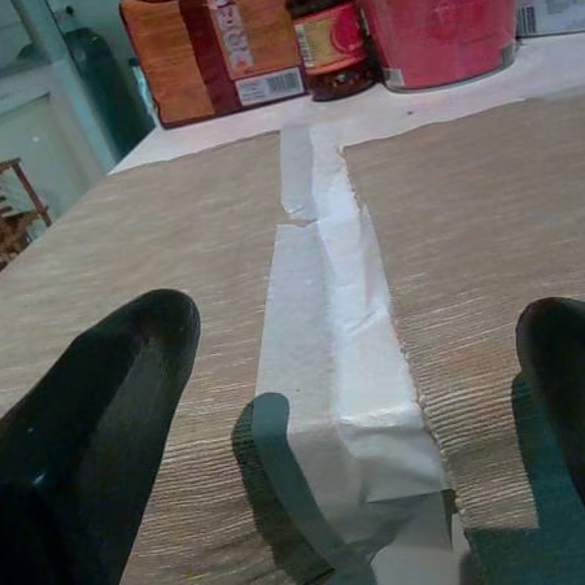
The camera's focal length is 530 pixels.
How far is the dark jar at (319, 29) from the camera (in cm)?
43.9
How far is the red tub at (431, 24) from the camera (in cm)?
39.1
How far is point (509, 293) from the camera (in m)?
0.16
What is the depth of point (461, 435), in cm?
12.5
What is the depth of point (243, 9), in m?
0.47
